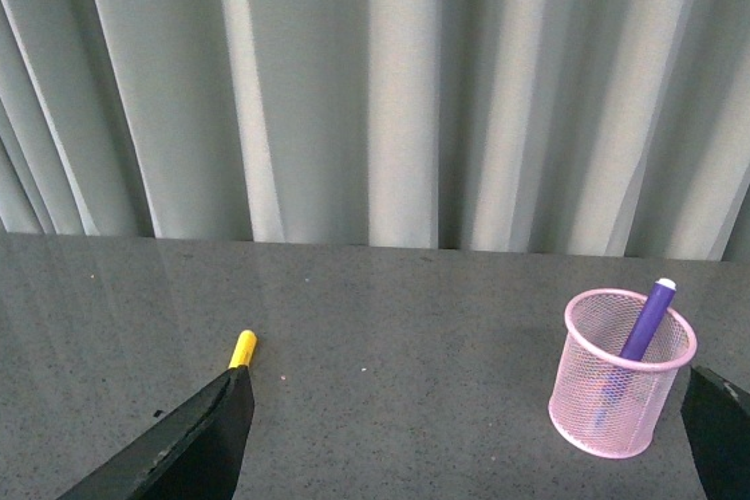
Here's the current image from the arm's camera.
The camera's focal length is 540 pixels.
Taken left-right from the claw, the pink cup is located 12.6 cm right.
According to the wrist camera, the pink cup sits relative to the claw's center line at 19.5 cm down.
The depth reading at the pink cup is 37.2 cm.
